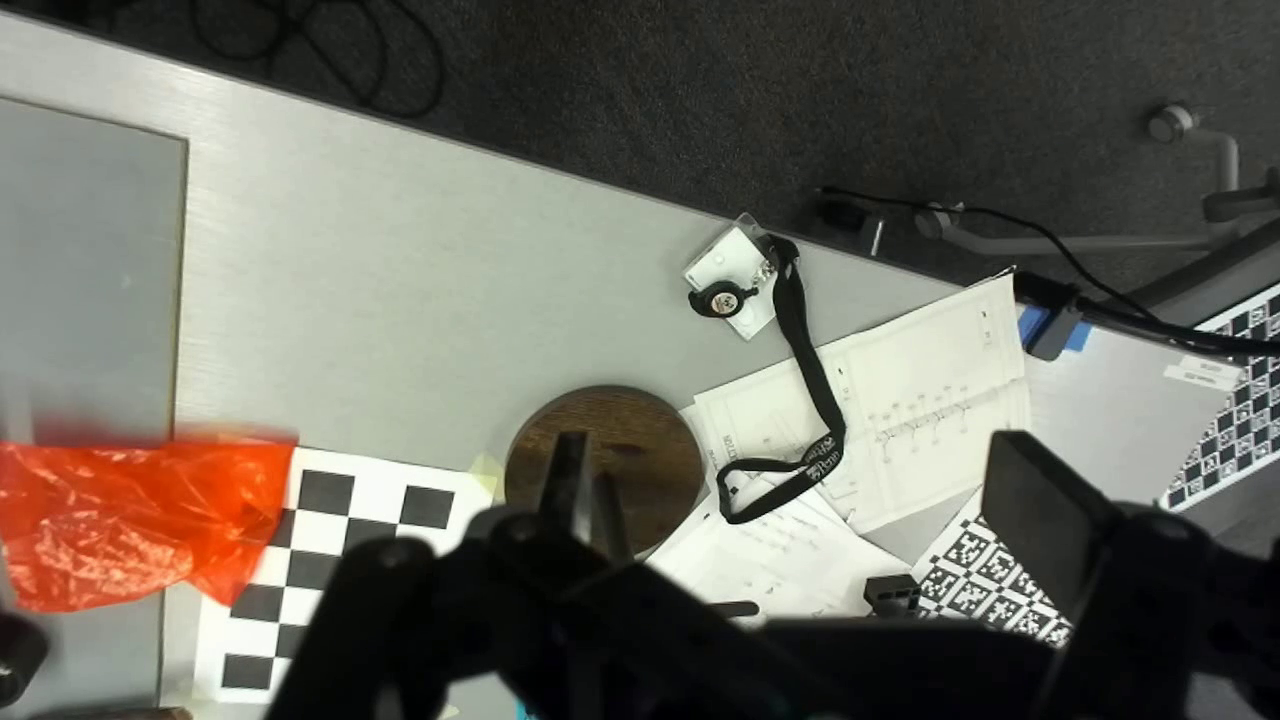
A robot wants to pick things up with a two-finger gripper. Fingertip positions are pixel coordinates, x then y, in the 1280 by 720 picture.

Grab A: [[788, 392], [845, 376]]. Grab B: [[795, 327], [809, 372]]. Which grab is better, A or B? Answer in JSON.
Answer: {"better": "A", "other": "too_narrow"}

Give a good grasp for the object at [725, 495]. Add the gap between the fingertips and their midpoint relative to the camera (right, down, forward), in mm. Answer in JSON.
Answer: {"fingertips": [[787, 375], [835, 365]], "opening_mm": 42, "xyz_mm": [142, 8, 616]}

